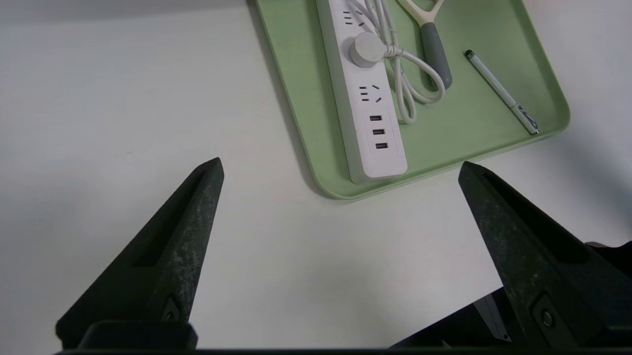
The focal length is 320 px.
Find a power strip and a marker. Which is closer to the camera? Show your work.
Power strip: pixel (367, 116), depth ≈ 30.3 cm
Marker: pixel (516, 109), depth ≈ 40.2 cm
Compare the depths: 30.3 < 40.2
Closer to the camera: power strip
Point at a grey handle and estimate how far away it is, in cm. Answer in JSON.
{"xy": [431, 41], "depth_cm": 36.9}
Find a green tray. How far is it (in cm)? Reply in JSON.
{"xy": [466, 128], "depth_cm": 37.6}
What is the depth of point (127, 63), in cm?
27.9
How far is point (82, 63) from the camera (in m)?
0.267
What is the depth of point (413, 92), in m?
0.354
